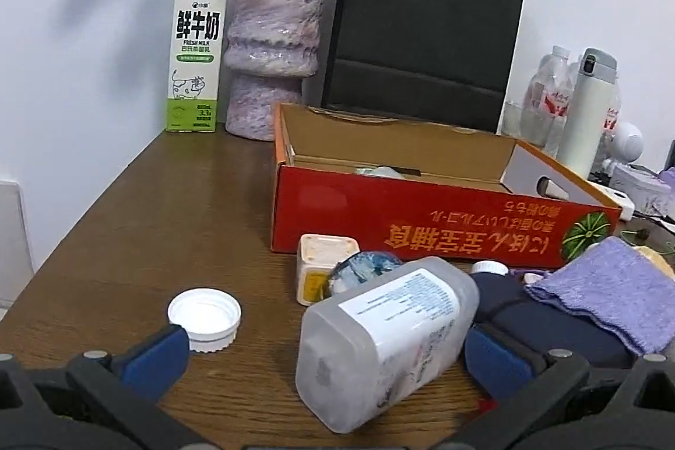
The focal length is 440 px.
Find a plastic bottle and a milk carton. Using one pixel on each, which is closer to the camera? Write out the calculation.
Plastic bottle: at (376, 341), depth ≈ 16.4 cm
Milk carton: at (197, 34), depth ≈ 53.4 cm
Comparison: 16.4 < 53.4
Closer to the camera: plastic bottle
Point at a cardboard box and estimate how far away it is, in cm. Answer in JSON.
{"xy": [473, 197], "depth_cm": 32.1}
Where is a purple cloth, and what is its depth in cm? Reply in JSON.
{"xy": [612, 287], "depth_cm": 24.3}
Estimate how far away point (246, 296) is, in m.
0.28
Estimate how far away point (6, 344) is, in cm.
19.3
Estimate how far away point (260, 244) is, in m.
0.34
